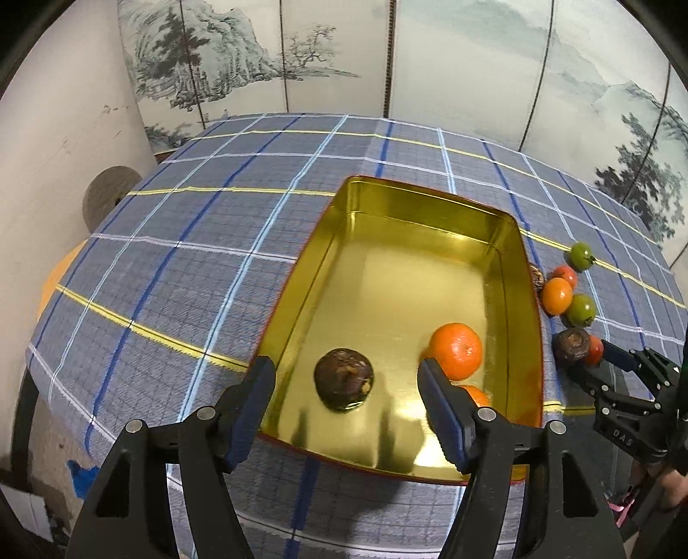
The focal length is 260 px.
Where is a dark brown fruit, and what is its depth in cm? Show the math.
Pixel: (342, 379)
Endpoints: (313, 380), (374, 380)
Apparent size = 374 - 313 = 61 px
Physical size: about 3.9 cm
Depth = focal length * physical size / apparent size = 260 * 3.9 / 61 = 16.6 cm
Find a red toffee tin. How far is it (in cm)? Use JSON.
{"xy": [430, 202], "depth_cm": 24.7}
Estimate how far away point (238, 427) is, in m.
0.070
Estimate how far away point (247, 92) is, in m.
0.895
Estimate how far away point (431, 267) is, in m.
0.240
